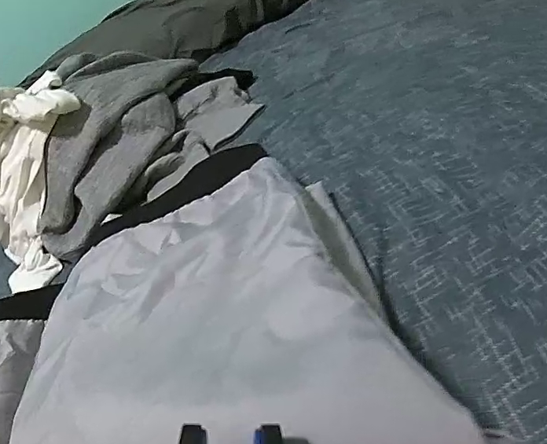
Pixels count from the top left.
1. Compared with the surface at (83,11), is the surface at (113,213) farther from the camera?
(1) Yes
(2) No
(2)
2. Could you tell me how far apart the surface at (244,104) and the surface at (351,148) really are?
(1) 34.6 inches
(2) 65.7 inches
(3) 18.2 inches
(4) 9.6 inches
(4)
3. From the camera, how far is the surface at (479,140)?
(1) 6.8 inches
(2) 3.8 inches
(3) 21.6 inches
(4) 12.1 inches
(4)
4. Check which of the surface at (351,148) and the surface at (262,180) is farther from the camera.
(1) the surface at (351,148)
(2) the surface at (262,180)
(1)
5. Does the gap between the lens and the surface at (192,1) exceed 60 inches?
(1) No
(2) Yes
(1)
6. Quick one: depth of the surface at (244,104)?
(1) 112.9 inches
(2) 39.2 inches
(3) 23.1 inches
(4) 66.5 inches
(3)
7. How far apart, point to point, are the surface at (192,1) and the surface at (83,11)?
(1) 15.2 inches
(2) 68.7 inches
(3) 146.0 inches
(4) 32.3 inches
(1)
